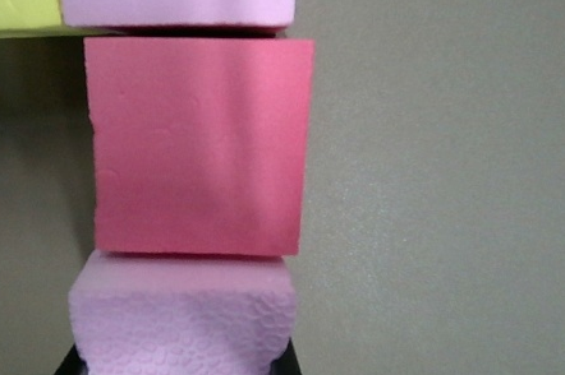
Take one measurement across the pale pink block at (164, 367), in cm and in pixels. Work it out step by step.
True span ~ 4.9 cm
Opposite edges: (88, 367), (269, 367)
Span in the image = 269 - 88 = 181 px
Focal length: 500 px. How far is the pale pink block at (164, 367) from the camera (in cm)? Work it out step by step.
Depth = focal length * true span / span in the image = 500 * 4.9 / 181 = 13.5 cm
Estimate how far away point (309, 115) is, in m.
0.186
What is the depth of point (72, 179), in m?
0.197
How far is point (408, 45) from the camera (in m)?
0.177
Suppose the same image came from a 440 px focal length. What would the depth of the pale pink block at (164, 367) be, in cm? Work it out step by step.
Depth = focal length * true span / span in the image = 440 * 4.9 / 181 = 11.9 cm
